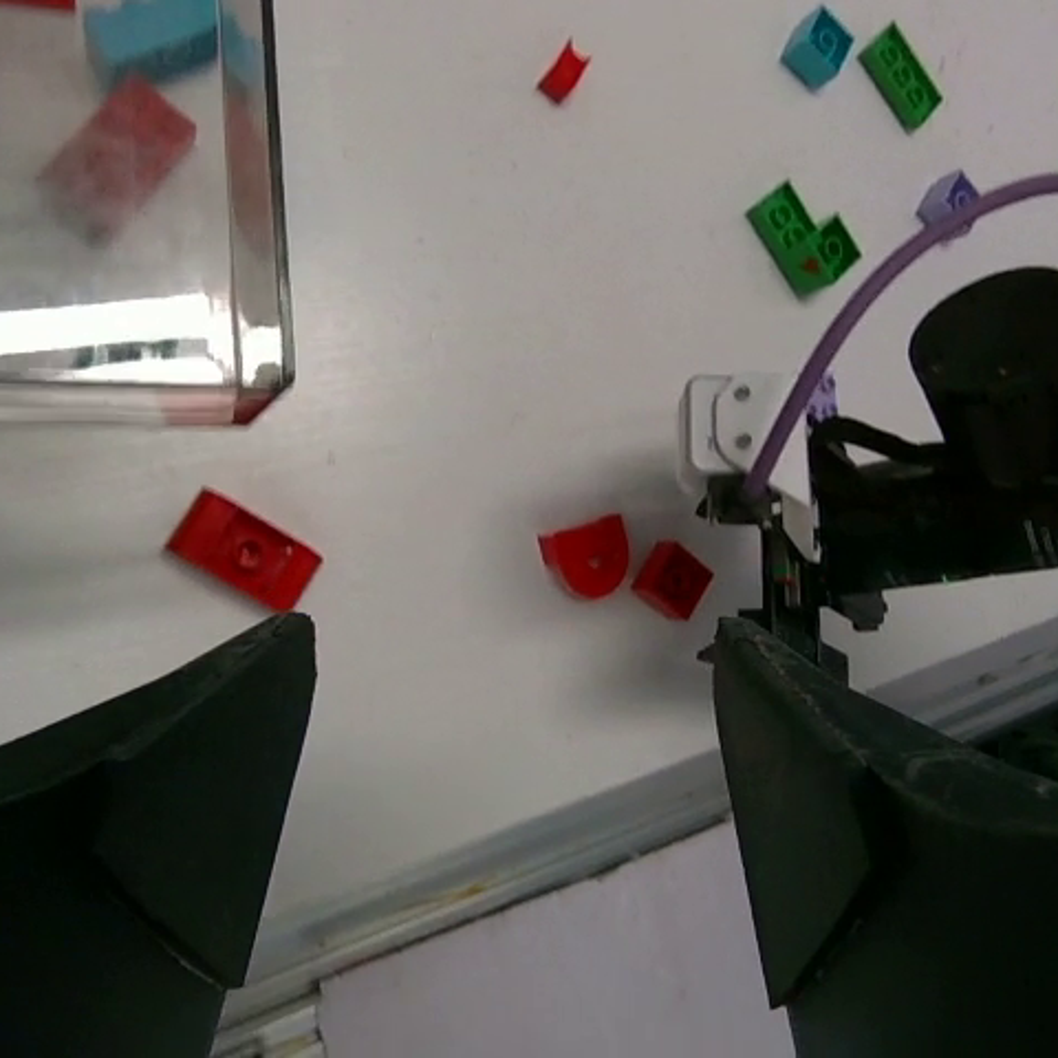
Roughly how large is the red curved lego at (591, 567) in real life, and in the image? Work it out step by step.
Physical size ≈ 4.0 cm
Endpoints: (579, 527), (601, 598)
Size in pixels = √((601 - 579)² + (598 - 527)²) = 74 px
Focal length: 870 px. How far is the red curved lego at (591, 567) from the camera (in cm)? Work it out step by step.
Depth = focal length · physical size / size in pixels = 870 · 4.0 / 74 = 47.0 cm
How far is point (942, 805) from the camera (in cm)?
6.9
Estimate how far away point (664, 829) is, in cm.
49.0
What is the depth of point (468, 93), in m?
0.45
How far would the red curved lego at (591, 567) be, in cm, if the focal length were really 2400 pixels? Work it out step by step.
Depth = focal length · physical size / size in pixels = 2400 · 4.0 / 74 = 129.7 cm
